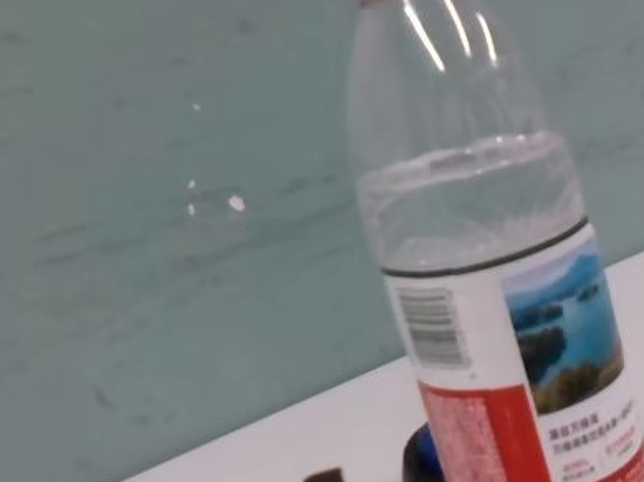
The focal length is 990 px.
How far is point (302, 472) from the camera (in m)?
0.493
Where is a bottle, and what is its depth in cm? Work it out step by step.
Location: (480, 232)
Opposite edges: (375, 255), (580, 191)
Size in the image = √((580 - 375)² + (255 - 191)²) = 215 px
Physical size ≈ 6.2 cm
Depth = focal length × physical size / size in the image = 990 × 6.2 / 215 = 28.5 cm
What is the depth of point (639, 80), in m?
0.667
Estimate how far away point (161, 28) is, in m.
0.537
